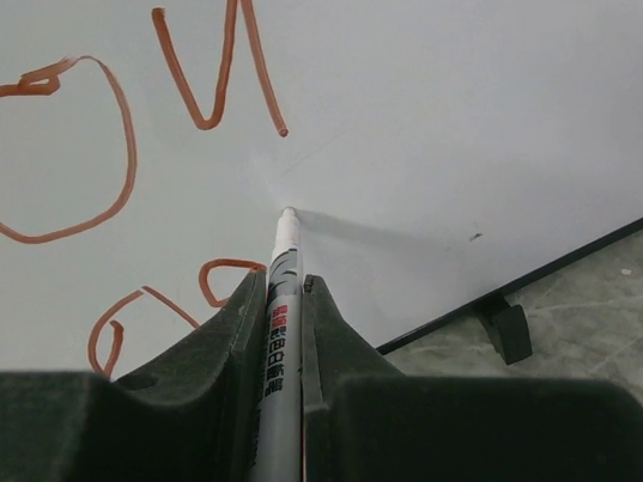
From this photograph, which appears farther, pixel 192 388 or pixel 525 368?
pixel 525 368

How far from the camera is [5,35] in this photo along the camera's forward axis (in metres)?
0.147

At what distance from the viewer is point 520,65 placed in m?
0.168

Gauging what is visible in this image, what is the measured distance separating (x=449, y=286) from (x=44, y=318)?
6.05 inches

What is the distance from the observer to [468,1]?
0.158m

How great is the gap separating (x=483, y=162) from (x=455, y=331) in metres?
0.108

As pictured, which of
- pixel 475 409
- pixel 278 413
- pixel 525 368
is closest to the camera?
pixel 475 409

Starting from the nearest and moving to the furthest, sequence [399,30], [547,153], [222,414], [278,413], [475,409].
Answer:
[475,409]
[222,414]
[278,413]
[399,30]
[547,153]

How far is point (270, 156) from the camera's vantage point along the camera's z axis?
173mm

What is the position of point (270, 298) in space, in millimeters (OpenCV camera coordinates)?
(-13, 15, 134)

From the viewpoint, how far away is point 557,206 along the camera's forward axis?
0.193 meters

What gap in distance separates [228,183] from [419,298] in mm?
87

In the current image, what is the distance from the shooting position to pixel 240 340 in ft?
0.314

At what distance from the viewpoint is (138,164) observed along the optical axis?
16.9 cm

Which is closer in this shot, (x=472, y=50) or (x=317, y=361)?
(x=317, y=361)

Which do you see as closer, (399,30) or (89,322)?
(399,30)

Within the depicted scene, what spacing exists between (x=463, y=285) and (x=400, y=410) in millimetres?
178

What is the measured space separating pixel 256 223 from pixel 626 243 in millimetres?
184

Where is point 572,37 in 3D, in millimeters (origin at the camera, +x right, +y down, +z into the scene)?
(81, -66, 166)

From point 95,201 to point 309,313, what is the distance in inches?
3.94

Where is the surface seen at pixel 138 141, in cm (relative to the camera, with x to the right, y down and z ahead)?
(-6.0, -3.2, 16.6)

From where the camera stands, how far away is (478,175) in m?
0.184

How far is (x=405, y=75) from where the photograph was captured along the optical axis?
0.545 feet
